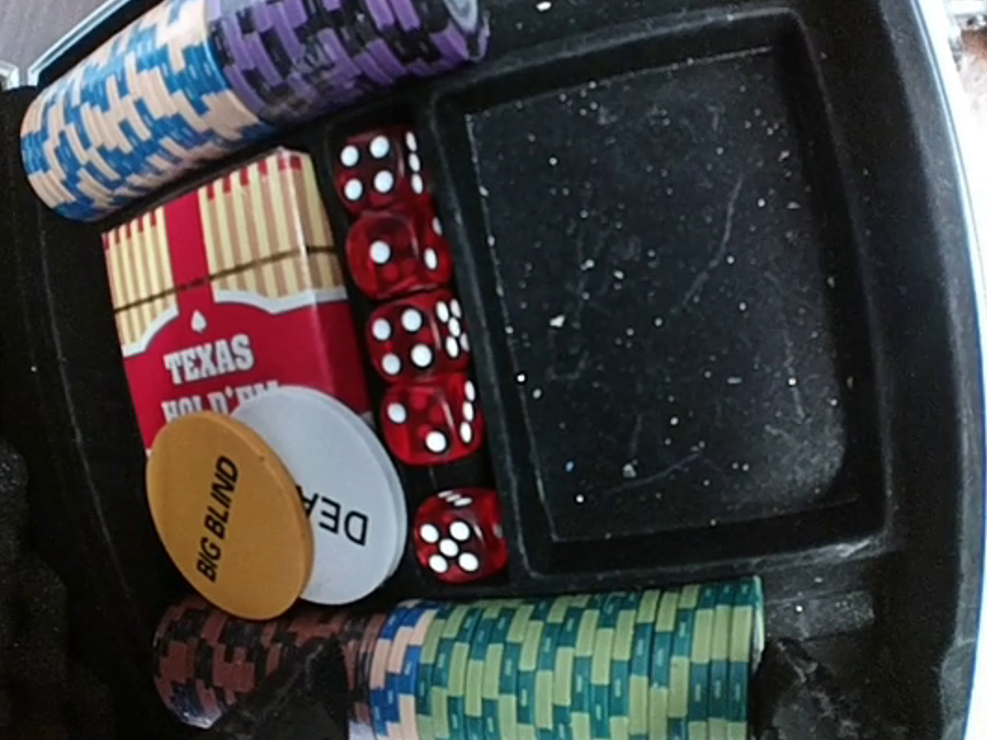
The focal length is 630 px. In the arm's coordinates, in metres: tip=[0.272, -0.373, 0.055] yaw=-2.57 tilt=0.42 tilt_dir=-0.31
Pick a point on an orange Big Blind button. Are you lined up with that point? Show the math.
Orange Big Blind button: pixel (225, 510)
Where the gripper would land: (560, 656)
Gap right in the image ≈ -0.074 m
Gap up in the image ≈ 0.016 m
Image right, in the arm's axes = (cos(yaw), sin(yaw)) = (cos(-2.57), sin(-2.57)) = (-0.841, -0.541)
Image up, in the arm's axes = (-sin(yaw), cos(yaw)) = (0.541, -0.841)
Move = gap right × image right + gap up × image up = -0.074 × (-0.841, -0.541) + 0.016 × (0.541, -0.841) = (0.071, 0.027) m
Goal = tip + move = (0.272, -0.373) + (0.071, 0.027) = (0.343, -0.346) m
Length of the move = √(0.071² + 0.027²) = 0.076 m
Lined up (within 0.02 m)? 0.076 ≥ 0.02, so no
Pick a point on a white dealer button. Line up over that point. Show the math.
White dealer button: pixel (337, 463)
Where the gripper would land: (560, 656)
Gap right in the image ≈ -0.045 m
Gap up in the image ≈ 0.029 m
Image right, in the arm's axes = (cos(yaw), sin(yaw)) = (cos(-2.57), sin(-2.57)) = (-0.841, -0.541)
Image up, in the arm's axes = (-sin(yaw), cos(yaw)) = (0.541, -0.841)
Move = gap right × image right + gap up × image up = -0.045 × (-0.841, -0.541) + 0.029 × (0.541, -0.841) = (0.054, 0.000) m
Goal = tip + move = (0.272, -0.373) + (0.054, 0.000) = (0.326, -0.373) m
Length of the move = √(0.054² + 0.000²) = 0.054 m
Lined up before the move (within 0.02 m)? 0.054 ≥ 0.02, so no
